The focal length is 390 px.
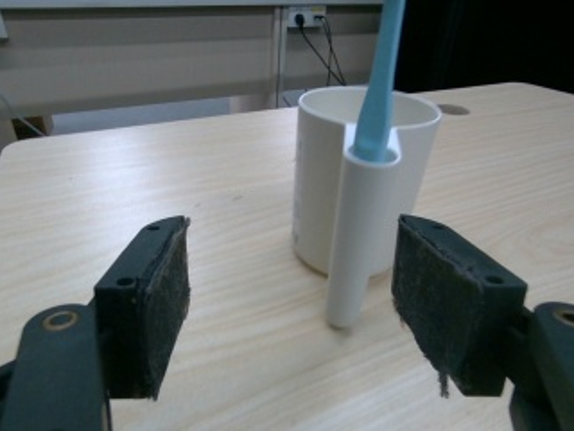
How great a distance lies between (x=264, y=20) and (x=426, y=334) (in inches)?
66.62

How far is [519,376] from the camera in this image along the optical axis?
6.9cm

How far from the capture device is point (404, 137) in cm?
18.4

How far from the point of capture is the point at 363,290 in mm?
191

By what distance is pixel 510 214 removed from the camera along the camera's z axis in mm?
314

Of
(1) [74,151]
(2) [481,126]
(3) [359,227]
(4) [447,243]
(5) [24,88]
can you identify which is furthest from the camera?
(5) [24,88]

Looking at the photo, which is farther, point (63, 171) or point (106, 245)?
point (63, 171)

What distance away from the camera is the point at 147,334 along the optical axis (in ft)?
0.231

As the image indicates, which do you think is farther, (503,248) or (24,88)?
(24,88)

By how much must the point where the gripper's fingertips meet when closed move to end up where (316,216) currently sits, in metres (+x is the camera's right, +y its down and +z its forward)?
(0.014, -0.007, 0.105)

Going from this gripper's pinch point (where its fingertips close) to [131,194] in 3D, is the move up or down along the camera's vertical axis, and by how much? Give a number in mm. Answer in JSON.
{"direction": "up", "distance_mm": 24}

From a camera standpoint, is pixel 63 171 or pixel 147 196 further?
pixel 63 171

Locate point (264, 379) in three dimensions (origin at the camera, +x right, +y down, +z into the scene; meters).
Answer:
(-0.010, 0.075, 0.177)

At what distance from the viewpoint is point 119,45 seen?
137.9 cm

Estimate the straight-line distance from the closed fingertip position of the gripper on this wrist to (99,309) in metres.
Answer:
0.059

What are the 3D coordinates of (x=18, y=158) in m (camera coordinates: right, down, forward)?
(-0.258, -0.054, 0.356)

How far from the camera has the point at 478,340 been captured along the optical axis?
0.241 feet

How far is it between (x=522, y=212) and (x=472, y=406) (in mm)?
198

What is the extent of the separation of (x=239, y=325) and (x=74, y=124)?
2451 mm

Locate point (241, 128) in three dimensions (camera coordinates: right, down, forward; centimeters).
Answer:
(-5.3, -10.1, 44.8)

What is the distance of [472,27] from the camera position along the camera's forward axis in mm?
1337

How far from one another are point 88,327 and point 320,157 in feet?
0.504

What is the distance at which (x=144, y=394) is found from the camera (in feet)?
0.238

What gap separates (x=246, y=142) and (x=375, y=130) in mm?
285

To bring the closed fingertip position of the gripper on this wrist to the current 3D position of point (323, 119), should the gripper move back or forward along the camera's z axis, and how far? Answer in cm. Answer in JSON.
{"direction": "forward", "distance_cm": 7.6}

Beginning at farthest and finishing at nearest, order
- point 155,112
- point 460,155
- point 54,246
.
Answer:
point 155,112, point 460,155, point 54,246

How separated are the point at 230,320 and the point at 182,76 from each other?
1.523 meters
